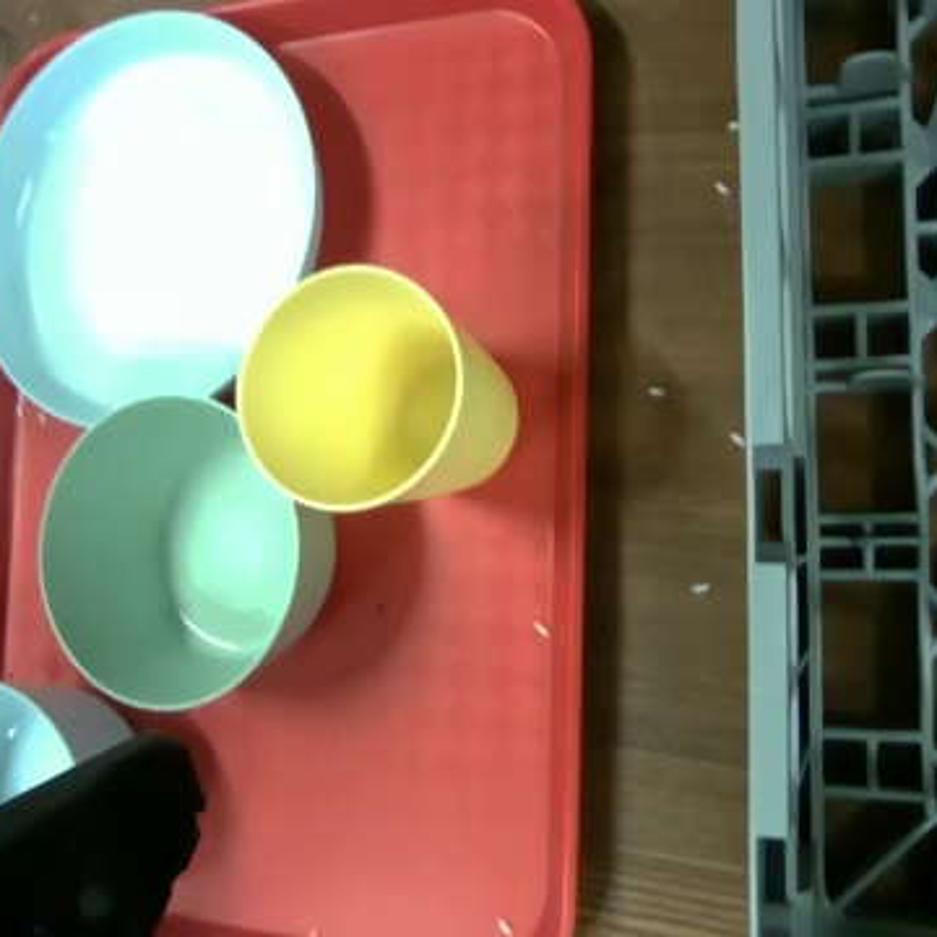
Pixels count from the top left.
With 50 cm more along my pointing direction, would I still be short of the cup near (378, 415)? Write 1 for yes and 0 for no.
0

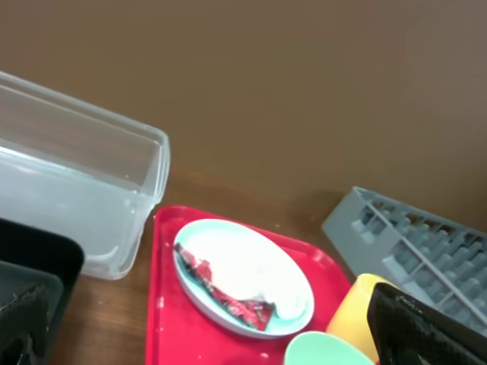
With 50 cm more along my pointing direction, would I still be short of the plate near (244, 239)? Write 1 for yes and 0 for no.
0

